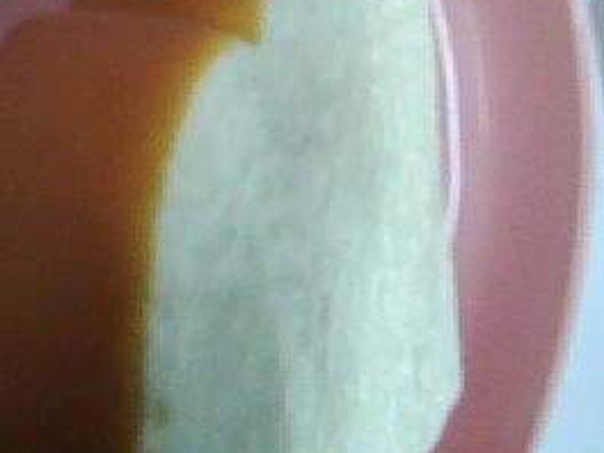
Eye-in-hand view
Tell me the distance from the viewpoint to the surface at <550, 58>.
0.221 meters
The surface at <598, 186> vs the surface at <474, 24>, which is nearer the lens?
The surface at <474, 24>
Estimate how far from the lens the surface at <101, 62> is.
0.093 meters
Which would the camera see as farther away: the surface at <44, 170> or the surface at <586, 49>?
The surface at <586, 49>
What's the distance to the surface at <225, 104> from the camera position?
0.098 meters
